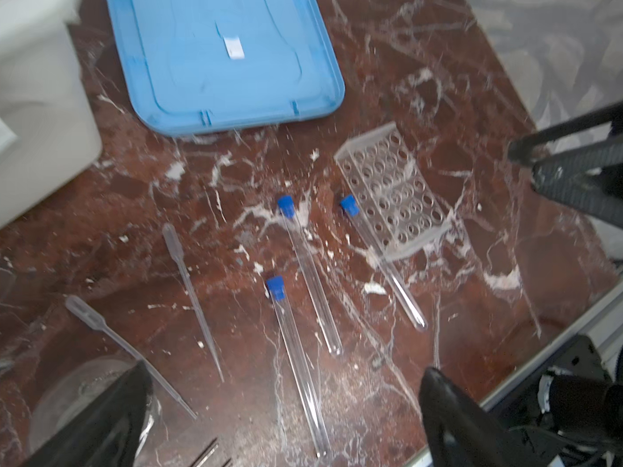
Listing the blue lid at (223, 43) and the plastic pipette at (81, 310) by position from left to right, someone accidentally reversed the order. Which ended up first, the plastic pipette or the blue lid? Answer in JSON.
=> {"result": "the blue lid"}
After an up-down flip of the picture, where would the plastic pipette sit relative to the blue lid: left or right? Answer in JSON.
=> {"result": "left"}
